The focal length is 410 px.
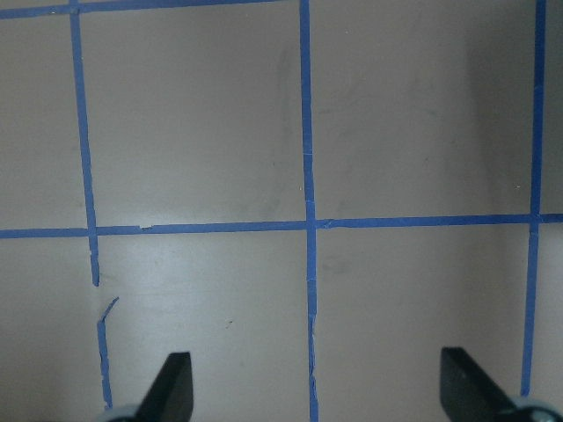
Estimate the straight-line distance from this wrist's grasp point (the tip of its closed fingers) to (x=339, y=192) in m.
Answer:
0.300

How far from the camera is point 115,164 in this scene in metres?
0.452

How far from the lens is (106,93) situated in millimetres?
441

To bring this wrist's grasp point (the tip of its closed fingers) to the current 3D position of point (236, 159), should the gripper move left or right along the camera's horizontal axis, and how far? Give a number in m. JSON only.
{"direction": "left", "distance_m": 0.063}

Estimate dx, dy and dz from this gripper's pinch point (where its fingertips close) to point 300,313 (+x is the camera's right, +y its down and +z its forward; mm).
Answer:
(8, 58, 306)

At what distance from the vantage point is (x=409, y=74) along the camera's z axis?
42.6cm

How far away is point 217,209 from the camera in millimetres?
454

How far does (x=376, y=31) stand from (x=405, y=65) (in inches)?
1.85

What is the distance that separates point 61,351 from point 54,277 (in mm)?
91

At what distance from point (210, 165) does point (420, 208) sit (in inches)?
9.18

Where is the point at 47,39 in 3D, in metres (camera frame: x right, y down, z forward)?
(-0.253, -0.186, 0.436)

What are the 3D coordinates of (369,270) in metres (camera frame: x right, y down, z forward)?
(0.096, 0.065, 0.457)

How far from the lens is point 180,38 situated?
1.411 feet

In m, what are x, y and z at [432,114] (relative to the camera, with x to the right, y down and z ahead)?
(0.158, -0.103, 0.431)

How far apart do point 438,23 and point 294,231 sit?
0.263 m

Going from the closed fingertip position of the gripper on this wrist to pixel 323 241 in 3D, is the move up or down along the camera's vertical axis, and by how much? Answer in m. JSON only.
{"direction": "up", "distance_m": 0.026}

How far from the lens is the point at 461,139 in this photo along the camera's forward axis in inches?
17.04

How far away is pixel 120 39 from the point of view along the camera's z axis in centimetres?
43.3

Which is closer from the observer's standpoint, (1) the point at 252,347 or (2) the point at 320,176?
(2) the point at 320,176

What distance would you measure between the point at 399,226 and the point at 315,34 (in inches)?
8.77

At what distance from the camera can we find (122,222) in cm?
46.1

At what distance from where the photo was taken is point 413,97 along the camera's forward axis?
0.429 m

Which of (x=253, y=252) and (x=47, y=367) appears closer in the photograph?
(x=253, y=252)

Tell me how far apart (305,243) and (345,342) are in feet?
0.410

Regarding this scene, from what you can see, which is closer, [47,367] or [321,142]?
[321,142]
